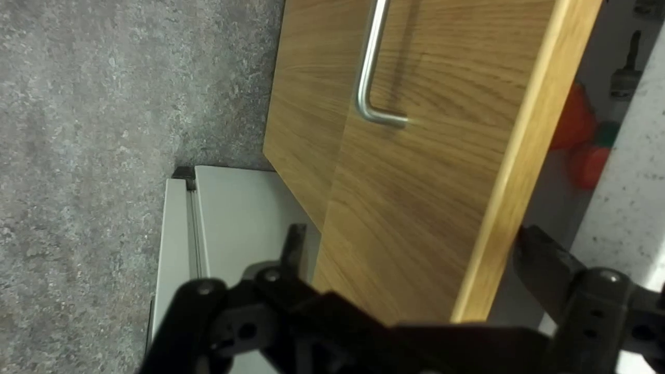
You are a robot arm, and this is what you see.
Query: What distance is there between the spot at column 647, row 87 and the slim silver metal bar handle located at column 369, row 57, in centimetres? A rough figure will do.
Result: Approximately 12 cm.
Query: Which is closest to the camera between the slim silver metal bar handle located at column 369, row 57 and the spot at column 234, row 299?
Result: The spot at column 234, row 299 is closer to the camera.
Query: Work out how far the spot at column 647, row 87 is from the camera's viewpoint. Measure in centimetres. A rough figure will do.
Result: Roughly 14 cm from the viewpoint.
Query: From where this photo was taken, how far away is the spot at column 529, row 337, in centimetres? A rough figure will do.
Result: Estimated at 9 cm.
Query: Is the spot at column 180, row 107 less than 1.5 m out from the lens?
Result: yep
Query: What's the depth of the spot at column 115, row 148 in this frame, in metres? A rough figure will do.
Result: That's 0.85 m.
